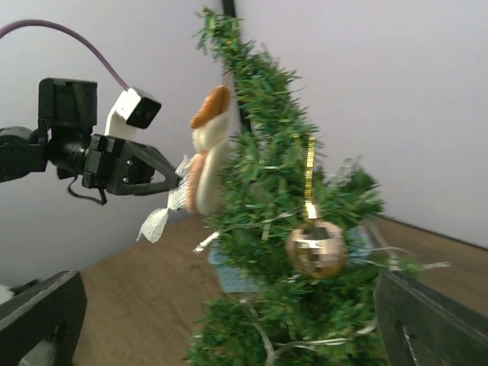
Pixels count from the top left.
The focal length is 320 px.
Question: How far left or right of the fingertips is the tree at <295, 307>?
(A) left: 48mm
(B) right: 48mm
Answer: (B) right: 48mm

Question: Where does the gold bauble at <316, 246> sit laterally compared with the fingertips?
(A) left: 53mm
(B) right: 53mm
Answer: (B) right: 53mm

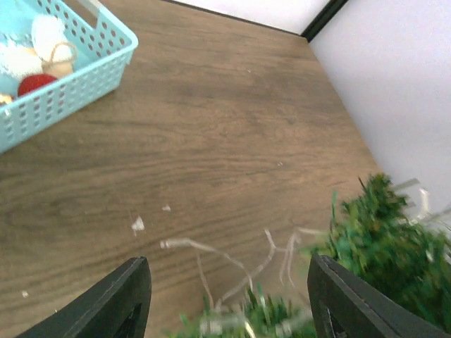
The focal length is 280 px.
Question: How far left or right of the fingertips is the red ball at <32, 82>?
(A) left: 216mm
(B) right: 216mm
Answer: (A) left: 216mm

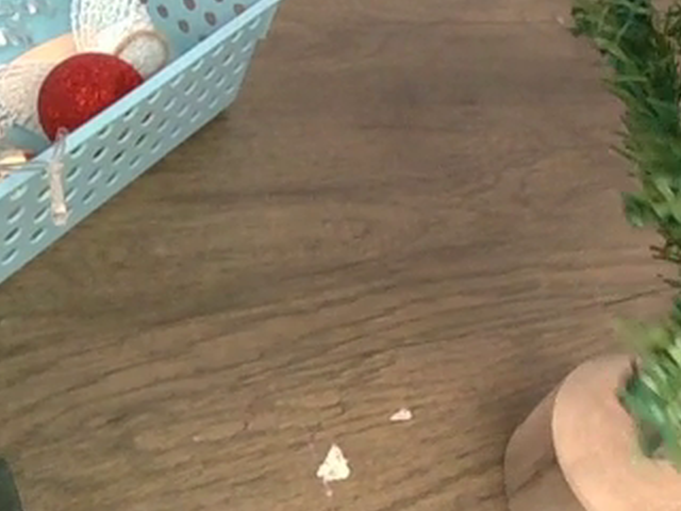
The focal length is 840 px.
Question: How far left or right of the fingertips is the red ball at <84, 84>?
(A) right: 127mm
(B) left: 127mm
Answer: (B) left: 127mm

